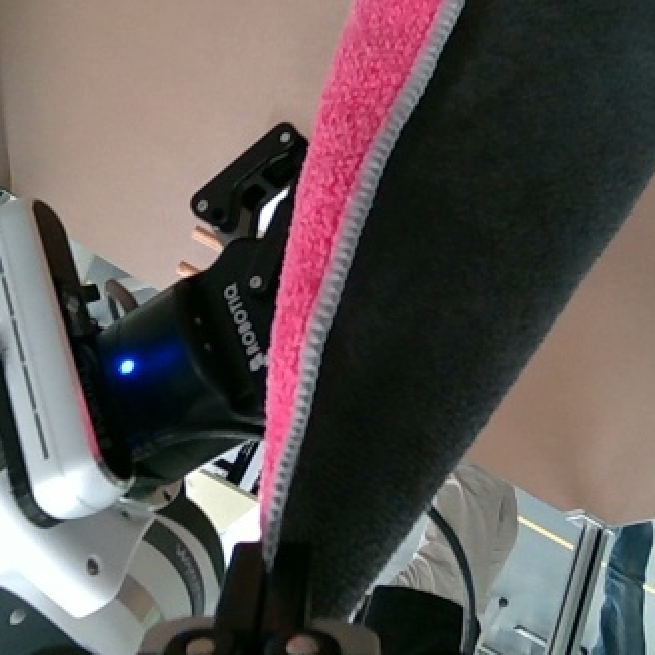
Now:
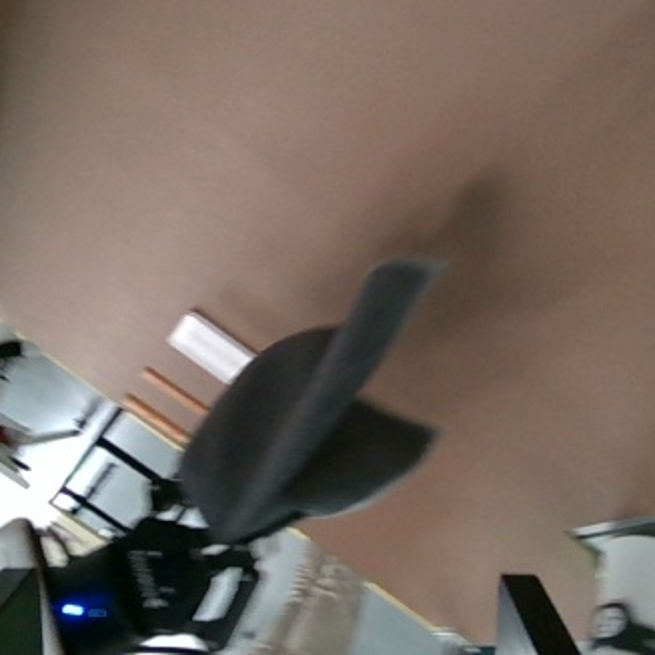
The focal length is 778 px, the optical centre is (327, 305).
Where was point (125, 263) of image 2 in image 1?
[158, 115]
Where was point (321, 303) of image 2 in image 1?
hidden
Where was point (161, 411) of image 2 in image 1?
hidden
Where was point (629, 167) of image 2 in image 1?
out of view
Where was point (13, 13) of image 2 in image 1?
out of view
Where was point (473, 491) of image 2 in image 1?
[596, 327]
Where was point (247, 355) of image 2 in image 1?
hidden
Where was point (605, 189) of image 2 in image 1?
out of view
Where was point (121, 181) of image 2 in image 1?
out of view
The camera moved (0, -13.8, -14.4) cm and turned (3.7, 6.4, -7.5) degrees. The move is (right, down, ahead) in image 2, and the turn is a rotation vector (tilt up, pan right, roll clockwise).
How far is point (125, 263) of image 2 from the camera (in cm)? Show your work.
In image 1: (158, 115)
Lens distortion: small
Without the rotation = (158, 115) rotated by (-3.7, -6.4, 7.5) degrees = (92, 136)
Parallax in y = 136 - 263 = -127 px
Pixels from centre = 136 - 305 = -169 px
Depth = (focal length * move down - pixels from centre * move ahead) / parallax = (778 * (-13.8) - (-169) * (-14.4)) / (-127) = (-10736.4 - 2433.6) / (-127) = -13170 / (-127) = 103.7 cm
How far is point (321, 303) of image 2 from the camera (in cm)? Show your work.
In image 1: hidden, so can't triangulate
Estimated depth ~ 90.4 cm
